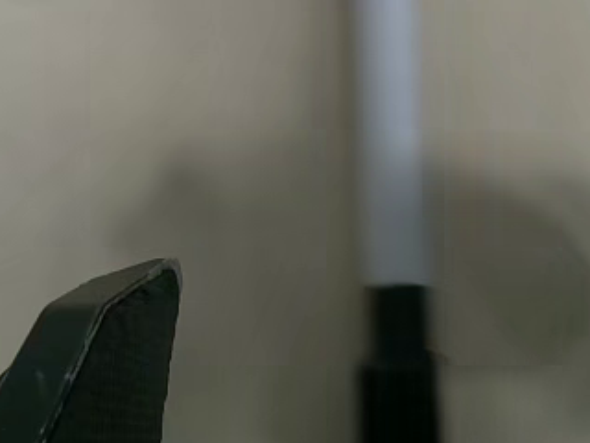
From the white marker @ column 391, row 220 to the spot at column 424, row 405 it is 0.03 m.
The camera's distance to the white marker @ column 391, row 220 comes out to 0.11 m.
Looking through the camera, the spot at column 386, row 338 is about 0.11 m away.
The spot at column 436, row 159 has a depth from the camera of 0.12 m.
